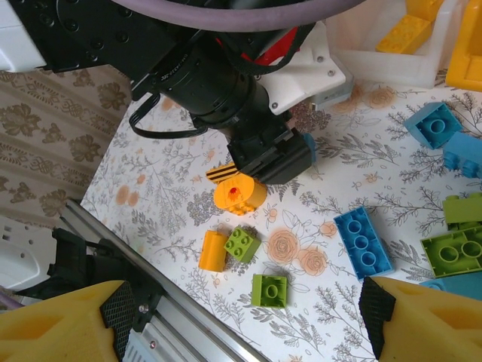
* **the green brick at <268, 293> vertical alignment error from the gripper's centerline, hand camera:** Down: 17.0 cm.
* **fingertip-to-blue brick at <367, 254> distance:** 21.4 cm.
* **the green brick at <268, 293> left-right relation to gripper:** Right.
* **the green brick at <268, 293> ahead of fingertips along the approach axis:** 16.3 cm.
